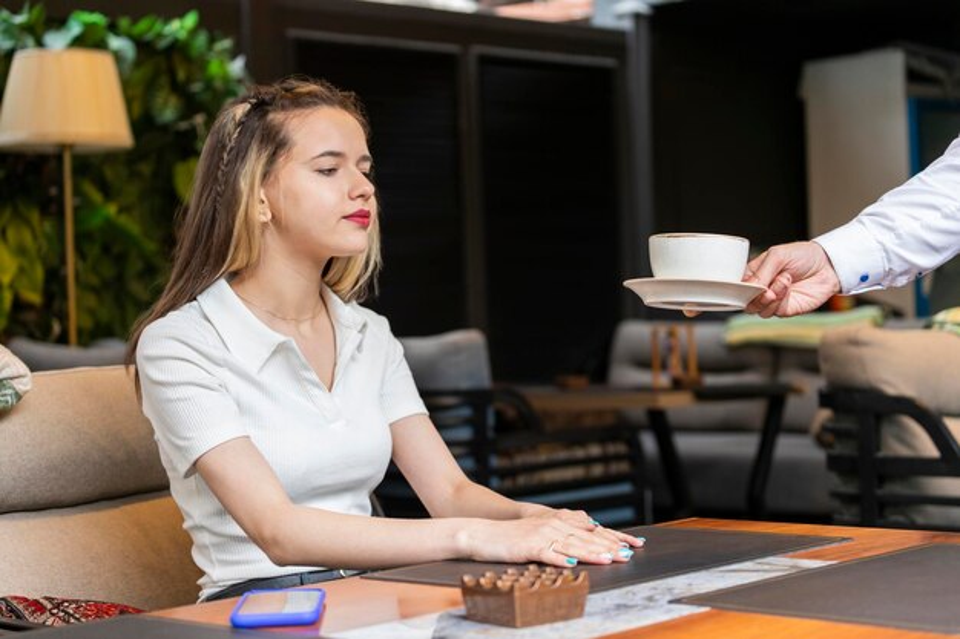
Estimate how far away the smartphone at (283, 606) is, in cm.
153.7
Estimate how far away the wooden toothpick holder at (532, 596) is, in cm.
149.5
